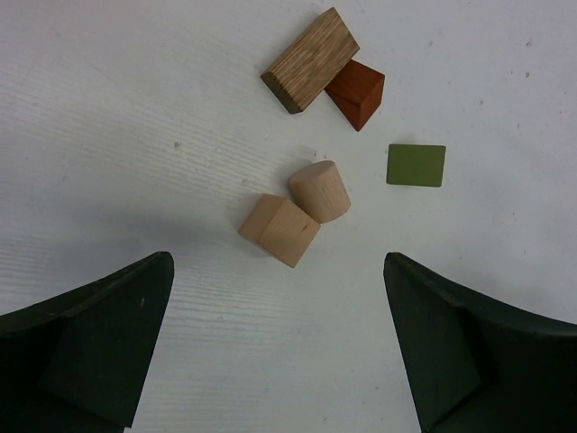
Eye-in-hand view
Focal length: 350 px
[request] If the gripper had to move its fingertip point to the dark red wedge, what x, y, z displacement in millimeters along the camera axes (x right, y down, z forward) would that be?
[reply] (48, -102, 69)
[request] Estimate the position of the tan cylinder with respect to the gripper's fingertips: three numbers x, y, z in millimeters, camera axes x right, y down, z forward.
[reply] (24, -41, 54)
